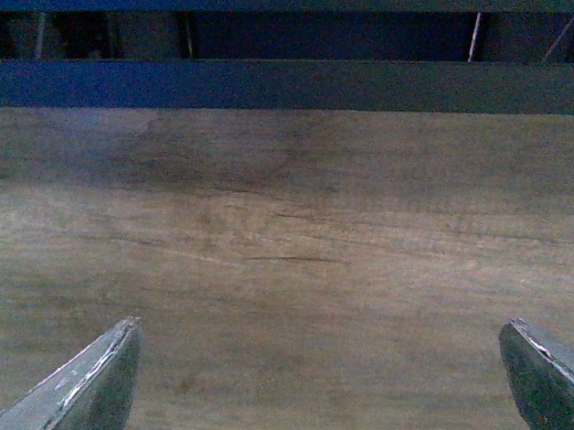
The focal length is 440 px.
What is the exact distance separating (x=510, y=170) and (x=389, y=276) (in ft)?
0.354

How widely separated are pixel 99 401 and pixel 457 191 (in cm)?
26.7

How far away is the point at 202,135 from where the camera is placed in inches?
11.49

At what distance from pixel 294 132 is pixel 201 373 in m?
0.224

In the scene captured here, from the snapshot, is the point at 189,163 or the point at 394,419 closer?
the point at 189,163

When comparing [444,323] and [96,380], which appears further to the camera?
[444,323]

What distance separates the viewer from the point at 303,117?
0.284 meters

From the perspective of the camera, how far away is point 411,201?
0.982 ft

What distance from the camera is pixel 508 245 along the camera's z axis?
1.006ft

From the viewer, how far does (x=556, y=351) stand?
0.085 m

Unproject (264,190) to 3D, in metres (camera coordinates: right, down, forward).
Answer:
(-0.016, -0.017, 0.303)

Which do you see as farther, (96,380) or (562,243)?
(562,243)

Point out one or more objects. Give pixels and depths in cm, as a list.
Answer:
- wood-grain panel (282,265): 32.5 cm

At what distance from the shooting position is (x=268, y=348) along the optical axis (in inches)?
14.15

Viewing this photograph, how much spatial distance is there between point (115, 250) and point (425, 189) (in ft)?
0.746

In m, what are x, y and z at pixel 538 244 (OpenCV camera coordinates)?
(0.175, 0.020, 0.305)

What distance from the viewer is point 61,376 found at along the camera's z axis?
76 mm

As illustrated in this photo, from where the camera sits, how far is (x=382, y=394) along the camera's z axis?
0.373m
